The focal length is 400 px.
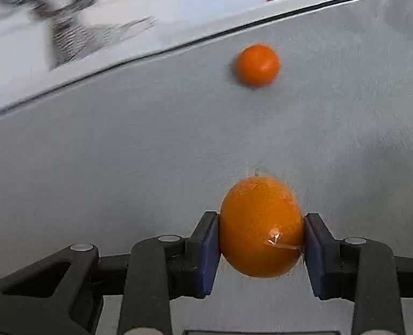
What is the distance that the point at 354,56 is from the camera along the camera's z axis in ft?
1.22

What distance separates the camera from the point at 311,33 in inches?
14.80

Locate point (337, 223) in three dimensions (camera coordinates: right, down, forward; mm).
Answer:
(101, 45, 301)

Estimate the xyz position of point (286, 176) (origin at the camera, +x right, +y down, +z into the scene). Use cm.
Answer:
(6.4, 0.7, 32.0)

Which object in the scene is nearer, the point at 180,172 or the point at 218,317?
the point at 218,317

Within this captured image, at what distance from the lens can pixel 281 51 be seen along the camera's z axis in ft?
1.21

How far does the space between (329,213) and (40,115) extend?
0.869ft

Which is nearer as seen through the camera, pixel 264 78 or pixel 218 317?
pixel 218 317

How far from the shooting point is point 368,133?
0.34 meters

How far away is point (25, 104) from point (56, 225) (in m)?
0.12

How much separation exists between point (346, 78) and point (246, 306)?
0.756ft

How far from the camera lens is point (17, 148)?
33.2 cm

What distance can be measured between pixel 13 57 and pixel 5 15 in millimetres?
57

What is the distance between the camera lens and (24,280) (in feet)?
0.28

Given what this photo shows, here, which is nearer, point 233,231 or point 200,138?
point 233,231

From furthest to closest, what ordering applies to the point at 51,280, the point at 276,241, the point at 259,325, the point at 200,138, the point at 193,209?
the point at 200,138 → the point at 193,209 → the point at 259,325 → the point at 276,241 → the point at 51,280

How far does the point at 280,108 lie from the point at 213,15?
4.86 inches

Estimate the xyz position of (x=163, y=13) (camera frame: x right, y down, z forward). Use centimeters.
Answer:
(-4.8, -15.8, 39.3)

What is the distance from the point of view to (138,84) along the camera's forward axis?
1.170 ft

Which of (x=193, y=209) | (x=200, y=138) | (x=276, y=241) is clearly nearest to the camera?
(x=276, y=241)

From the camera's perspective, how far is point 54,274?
3.63 inches

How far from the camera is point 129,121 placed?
0.34 meters

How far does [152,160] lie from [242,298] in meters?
0.13
